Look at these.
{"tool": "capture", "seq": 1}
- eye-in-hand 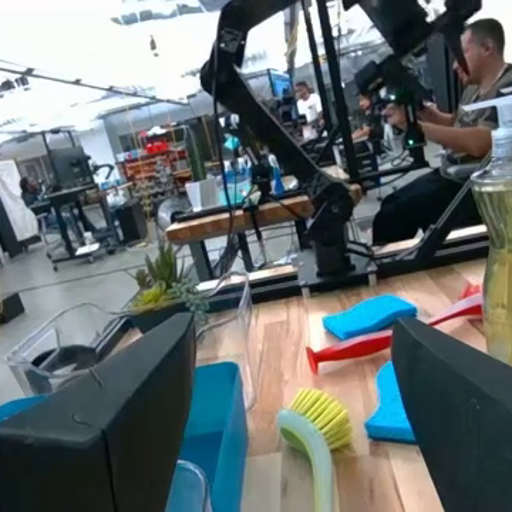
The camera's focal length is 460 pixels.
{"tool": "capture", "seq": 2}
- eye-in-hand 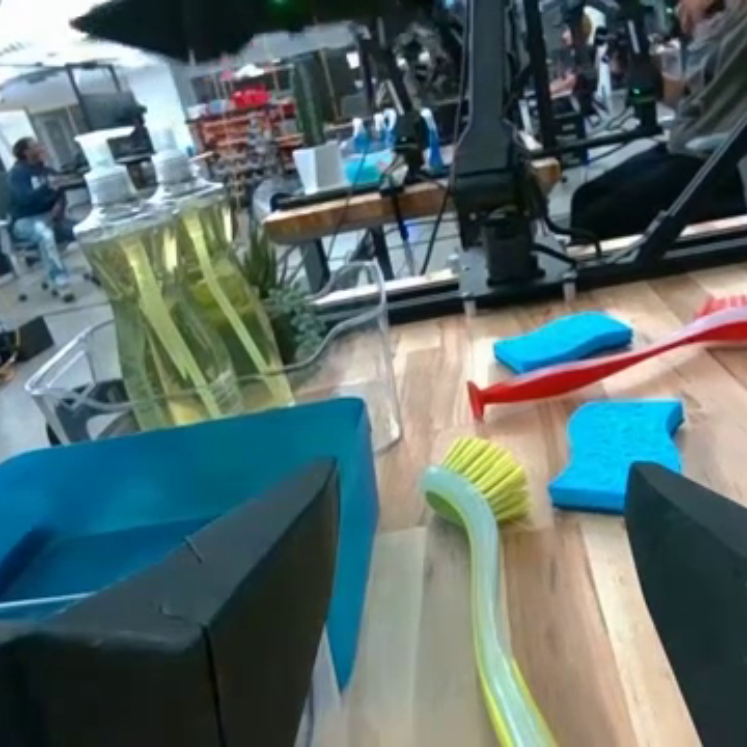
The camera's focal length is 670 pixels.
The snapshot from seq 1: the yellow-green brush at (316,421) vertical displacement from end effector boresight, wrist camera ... Down 20.7 cm
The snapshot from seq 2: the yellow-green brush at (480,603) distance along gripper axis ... 17.2 cm
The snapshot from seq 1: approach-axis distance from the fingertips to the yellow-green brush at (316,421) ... 22.4 cm
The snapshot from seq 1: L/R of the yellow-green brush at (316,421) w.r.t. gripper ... Right
